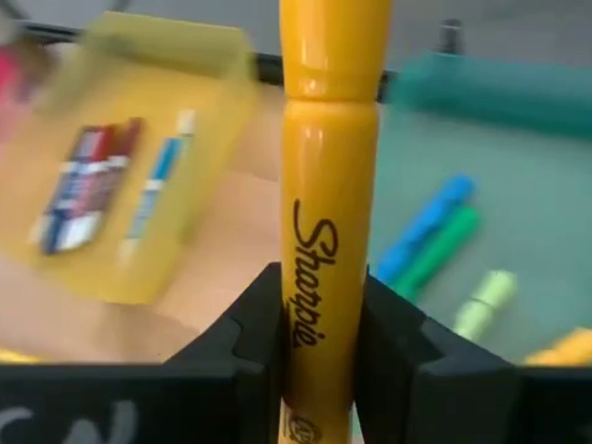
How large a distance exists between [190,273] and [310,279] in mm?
272

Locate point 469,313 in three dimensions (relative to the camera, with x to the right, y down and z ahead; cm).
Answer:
(11.1, 5.9, 25.9)

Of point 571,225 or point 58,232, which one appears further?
point 58,232

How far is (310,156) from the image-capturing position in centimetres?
6.5

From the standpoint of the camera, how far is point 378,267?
0.283m

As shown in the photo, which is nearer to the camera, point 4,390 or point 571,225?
point 4,390

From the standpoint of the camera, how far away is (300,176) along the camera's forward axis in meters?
0.067

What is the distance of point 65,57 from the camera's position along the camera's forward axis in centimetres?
46.2

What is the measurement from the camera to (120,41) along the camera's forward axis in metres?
0.418

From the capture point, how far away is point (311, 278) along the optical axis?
7.2 centimetres

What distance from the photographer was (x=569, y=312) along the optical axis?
0.253m

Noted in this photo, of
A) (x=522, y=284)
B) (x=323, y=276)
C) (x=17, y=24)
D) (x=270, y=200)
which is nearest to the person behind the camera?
(x=323, y=276)

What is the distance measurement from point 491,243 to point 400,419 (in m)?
0.245

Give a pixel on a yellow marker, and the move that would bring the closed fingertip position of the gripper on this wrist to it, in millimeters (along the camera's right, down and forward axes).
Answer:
(329, 185), offset (1, -25, -44)

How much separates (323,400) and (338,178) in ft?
0.151

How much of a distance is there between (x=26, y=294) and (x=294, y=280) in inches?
14.97

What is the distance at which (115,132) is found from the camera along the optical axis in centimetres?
40.2

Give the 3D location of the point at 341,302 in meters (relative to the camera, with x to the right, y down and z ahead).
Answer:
(0.008, 0.015, 0.074)
